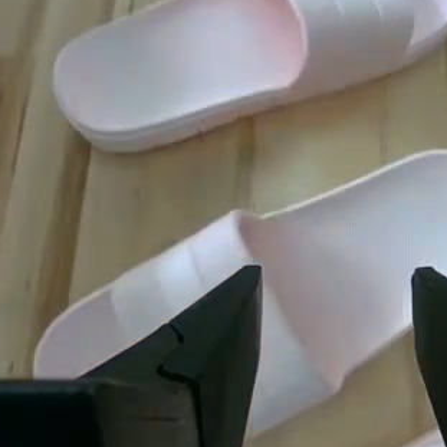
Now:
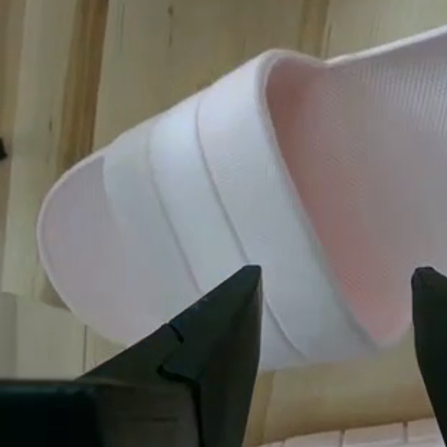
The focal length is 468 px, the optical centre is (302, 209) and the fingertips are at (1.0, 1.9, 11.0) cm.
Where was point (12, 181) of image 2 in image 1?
out of view
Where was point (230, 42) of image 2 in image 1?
[182, 215]
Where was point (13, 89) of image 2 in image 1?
out of view
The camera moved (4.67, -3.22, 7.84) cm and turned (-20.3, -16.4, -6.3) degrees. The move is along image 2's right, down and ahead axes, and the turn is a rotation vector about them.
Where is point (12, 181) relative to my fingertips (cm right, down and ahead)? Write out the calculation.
Match in image 1: out of view, so can't triangulate
Depth ≈ 23.9 cm
Right of the camera ≈ -15.0 cm
Down from the camera ≈ -1.4 cm
From the fingertips = (right, down, depth) - fingertips = (-15.0, -1.4, 23.9) - (1.0, 1.9, 11.0) = (-16.0, -3.3, 12.9) cm
Between the fingers? no
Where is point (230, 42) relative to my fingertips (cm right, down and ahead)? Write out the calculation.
Match in image 1: (182, 215)
Lens distortion: small
Without the rotation = (182, 215) rotated by (20.3, 16.4, 6.3) degrees = (326, 38)
Parallax in x = 326 - 230 = 96 px
Pixels from centre = 326 - 302 = 24 px
Depth = (focal length · move right - pixels from centre · move ahead) / parallax = (468 · 4.67 - 24 · 7.84) / 96 = (2185.56 - 188.16) / 96 = 1997.4 / 96 = 20.8 cm
Right of the camera = (x - centre x) · depth / focal length = (230 - 302) · 20.8 / 468 = -3.2 cm
Down from the camera = (y - centre y) · depth / focal length = (42 - 209) · 20.8 / 468 = -7.4 cm
From the fingertips = (right, down, depth) - fingertips = (-3.2, -7.4, 20.8) - (1.0, 1.9, 11.0) = (-4.2, -9.3, 9.8) cm
Between the fingers? no
